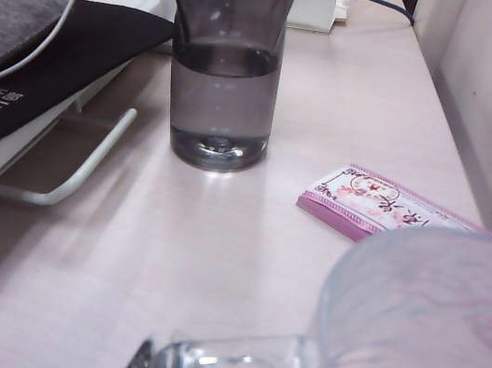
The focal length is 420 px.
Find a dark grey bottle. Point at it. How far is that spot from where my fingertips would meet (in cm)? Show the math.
Where the fingertips would meet: at (159, 356), depth ~ 9.5 cm
Dark grey bottle: at (233, 4), depth ~ 22.4 cm
Ahead = object depth - fingertip depth = 22.4 - 9.5 = 12.9 cm
Right of the fingertips ~ 2.6 cm
Down from the fingertips ~ -13.4 cm
Straight-line distance = sqrt(ahead**2 + right**2 + down**2) = sqrt(12.9**2 + 2.6**2 + (-13.4)**2) = 18.8 cm
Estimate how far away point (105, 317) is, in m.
0.191
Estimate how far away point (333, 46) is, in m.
0.483
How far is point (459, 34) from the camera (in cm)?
47.6
